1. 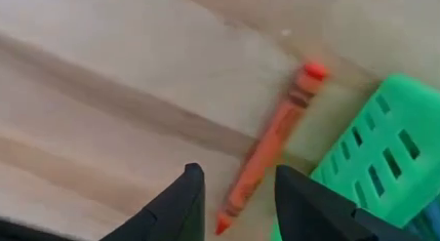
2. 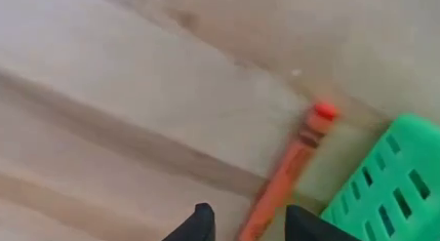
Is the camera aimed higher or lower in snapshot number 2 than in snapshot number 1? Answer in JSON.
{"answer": "higher"}
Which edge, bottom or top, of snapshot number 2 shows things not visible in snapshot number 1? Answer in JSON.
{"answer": "top"}
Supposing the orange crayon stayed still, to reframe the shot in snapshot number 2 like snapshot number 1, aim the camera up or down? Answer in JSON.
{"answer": "down"}
